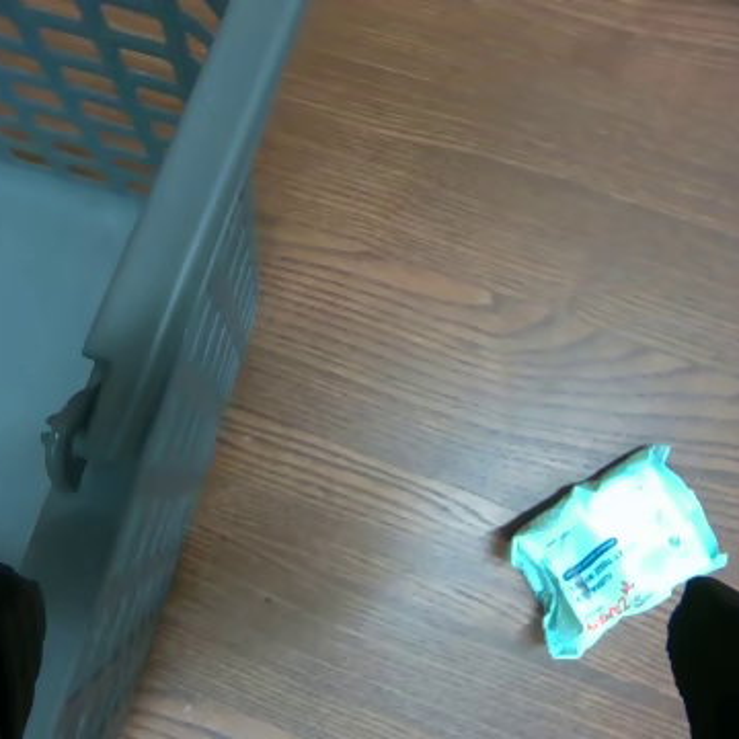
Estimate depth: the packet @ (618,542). 14.5 inches
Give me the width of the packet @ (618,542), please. 4.1 inches
